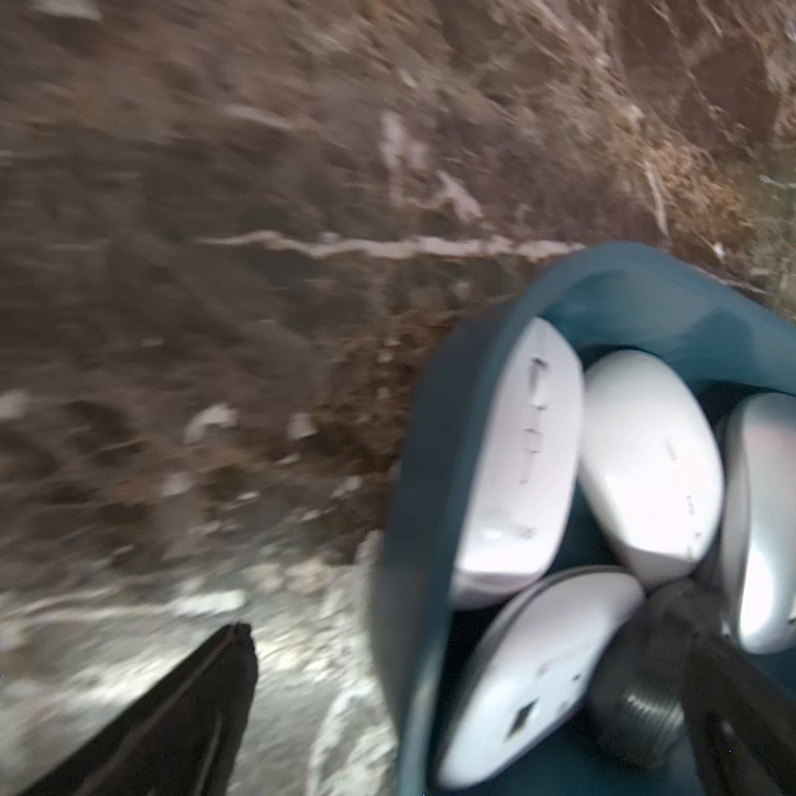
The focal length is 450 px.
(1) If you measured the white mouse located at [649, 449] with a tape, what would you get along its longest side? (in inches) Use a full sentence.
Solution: The length of the white mouse located at [649, 449] is about 4 inches.
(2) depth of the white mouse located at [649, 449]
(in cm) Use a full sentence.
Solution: Seen from the camera, the white mouse located at [649, 449] lies at a depth of 17 centimeters.
